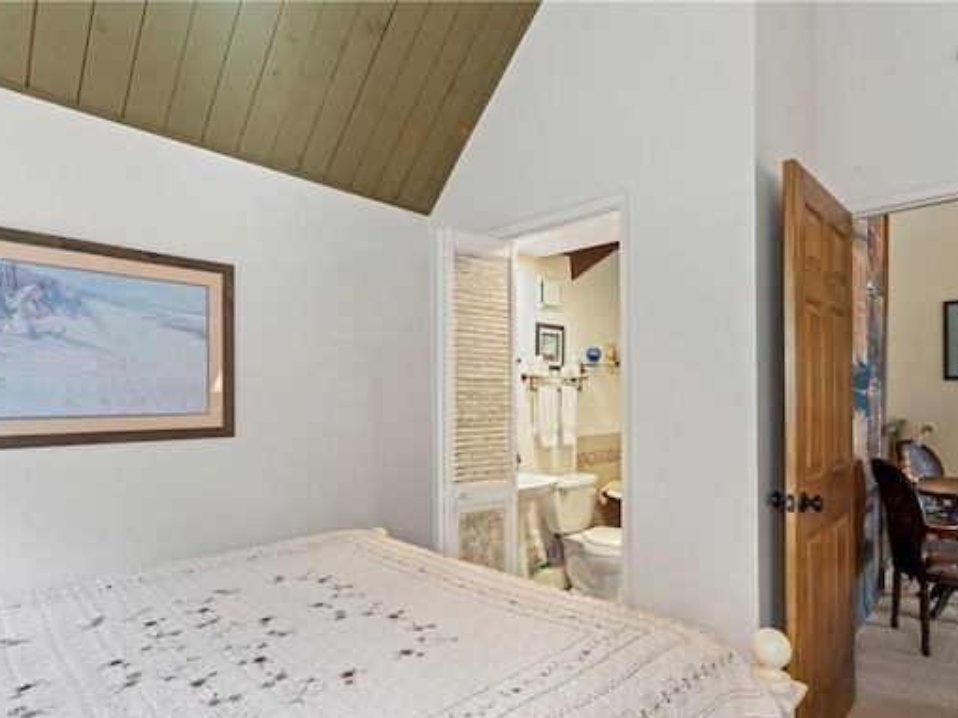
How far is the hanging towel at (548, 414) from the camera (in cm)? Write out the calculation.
Edge pixels: (547, 386), (547, 448)
Physical size ≈ 38.9 cm
Size in pixels = 448 − 386 = 62 px
Focal length ≈ 590 px
Distance = focal length × physical size / size in pixels = 590 × 38.9 / 62 = 370.2 cm
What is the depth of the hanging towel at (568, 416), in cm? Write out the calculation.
Edge pixels: (568, 386), (568, 447)
Physical size ≈ 39.6 cm
Size in pixels = 447 − 386 = 61 px
Distance = focal length × physical size / size in pixels = 590 × 39.6 / 61 = 383.0 cm
